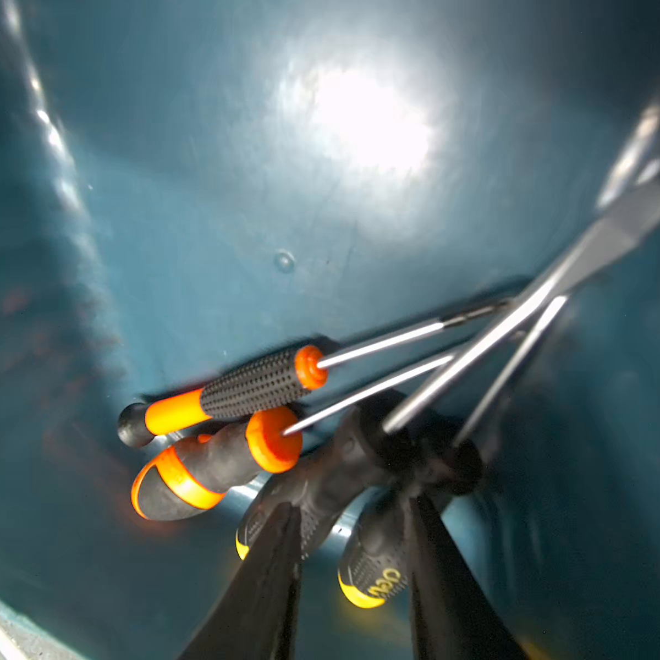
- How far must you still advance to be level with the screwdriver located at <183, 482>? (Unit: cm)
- 3 cm
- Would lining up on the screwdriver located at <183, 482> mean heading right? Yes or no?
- No
